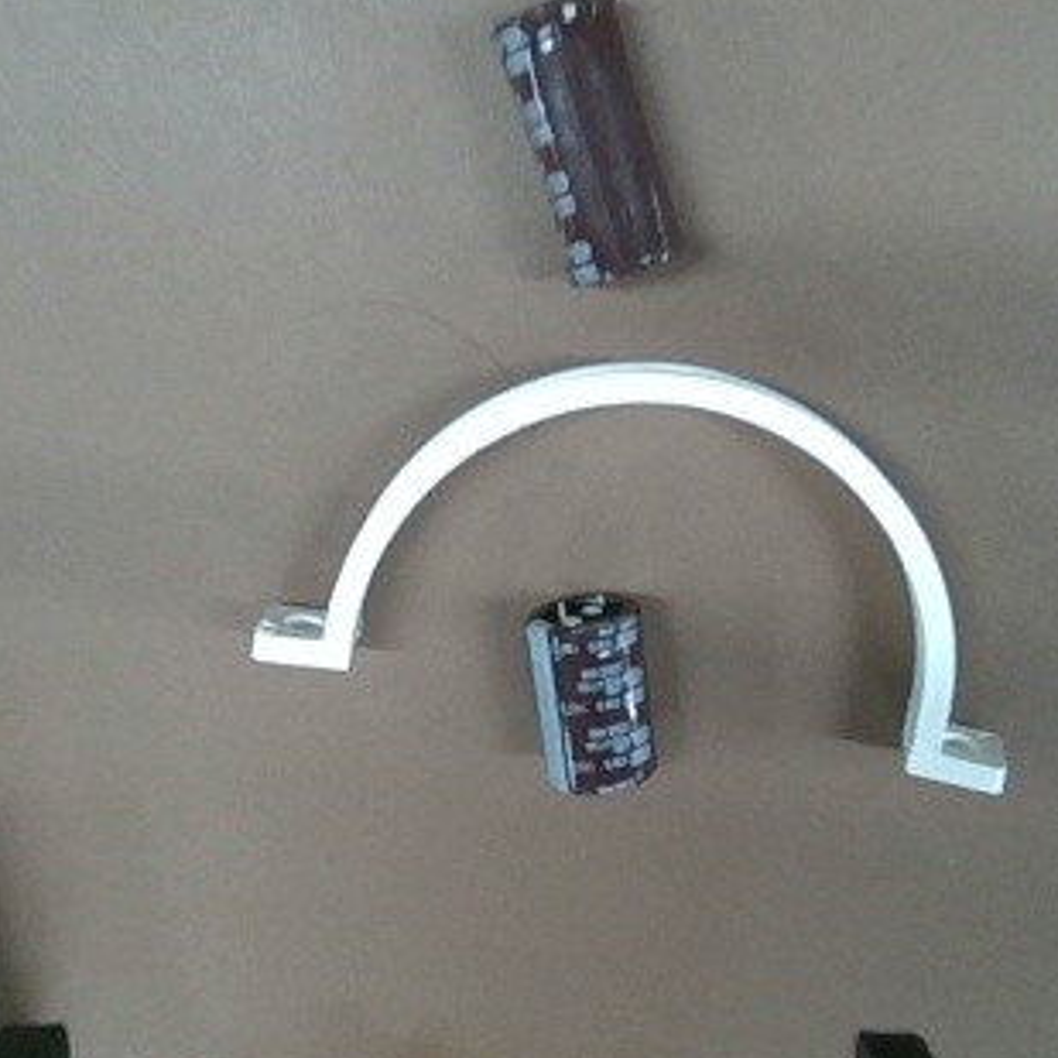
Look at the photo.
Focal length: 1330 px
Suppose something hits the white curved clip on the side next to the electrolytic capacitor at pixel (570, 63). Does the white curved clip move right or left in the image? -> left
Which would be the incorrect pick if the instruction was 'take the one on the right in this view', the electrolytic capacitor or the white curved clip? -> the white curved clip
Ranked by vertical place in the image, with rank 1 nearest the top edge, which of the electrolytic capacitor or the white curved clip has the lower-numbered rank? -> the electrolytic capacitor
